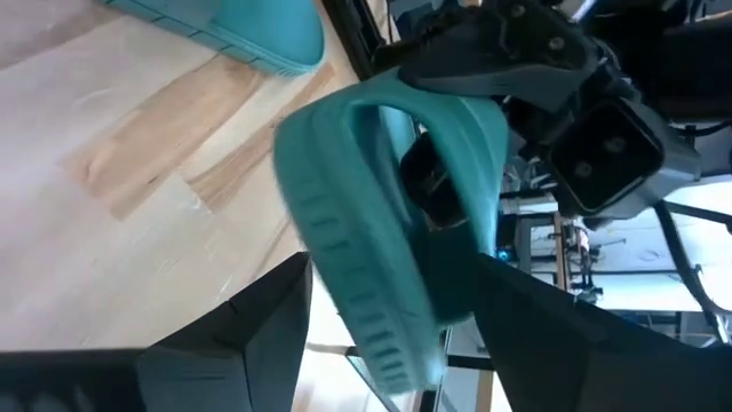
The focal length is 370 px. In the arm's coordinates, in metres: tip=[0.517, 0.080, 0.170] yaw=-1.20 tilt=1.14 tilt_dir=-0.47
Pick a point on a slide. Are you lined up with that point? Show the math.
Slide: pixel (378, 263)
Where the gripper would land if lowered straight down: (104, 287)
Error right in the image ≈ -0.012 m, ignoring height (the point only appears right of the landing spot because of the viewpoint)
Error up in the image ≈ 0.000 m
Image right, in the arm's axes = (cos(yaw), sin(yaw)) = (cos(-1.20), sin(-1.20)) = (0.362, -0.932)
Image up, in the arm's axes = (-sin(yaw), cos(yaw)) = (0.932, 0.362)
Move = error right × image right + error up × image up = -0.012 × (0.362, -0.932) + 0.000 × (0.932, 0.362) = (-0.004, 0.011) m
Target = tip + move = (0.517, 0.080) + (-0.004, 0.011) = (0.513, 0.091) m
Distance to move = √((-0.004)² + 0.011²) = 0.012 m
Lined up (within 0.02 m)? 0.012 < 0.02, so yes
